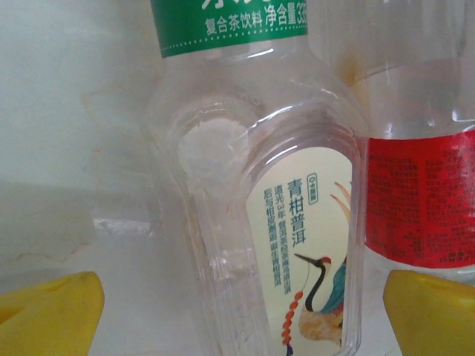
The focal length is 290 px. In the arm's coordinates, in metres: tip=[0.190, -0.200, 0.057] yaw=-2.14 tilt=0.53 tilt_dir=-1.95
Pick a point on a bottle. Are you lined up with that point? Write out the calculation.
Bottle: pixel (291, 241)
Spot straight below the gripper: (242, 286)
Offset right in the image ≈ 0.004 m
Offset up in the image ≈ 0.026 m
Image right, in the arm's axes = (cos(yaw), sin(yaw)) = (cos(-2.14), sin(-2.14)) = (-0.539, -0.842)
Image up, in the arm's axes = (-sin(yaw), cos(yaw)) = (0.842, -0.539)
Move = offset right × image right + offset up × image up = 0.004 × (-0.539, -0.842) + 0.026 × (0.842, -0.539) = (0.020, -0.017) m
Target = tip + move = (0.190, -0.200) + (0.020, -0.017) = (0.210, -0.217) m
Length of the move = √(0.020² + (-0.017)²) = 0.026 m
Lined up (within 0.02 m)? 0.026 ≥ 0.02, so no
